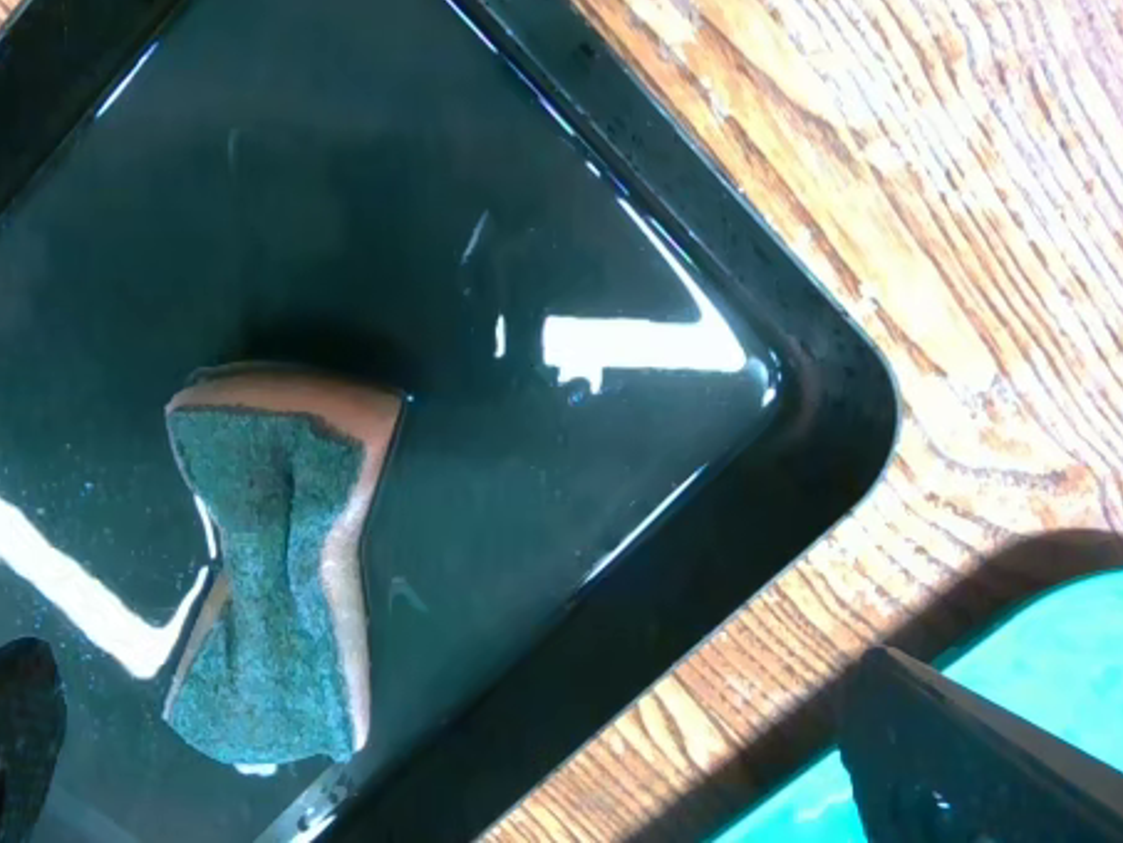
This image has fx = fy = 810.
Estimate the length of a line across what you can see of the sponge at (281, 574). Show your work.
True span ~ 9.6 cm
Edges: (280, 762), (284, 368)
Span in pixels = sqrt((284 - 280)**2 + (762 - 368)**2) = 394 px
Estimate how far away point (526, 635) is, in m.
0.221
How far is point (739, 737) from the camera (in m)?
0.239
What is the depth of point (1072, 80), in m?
0.193
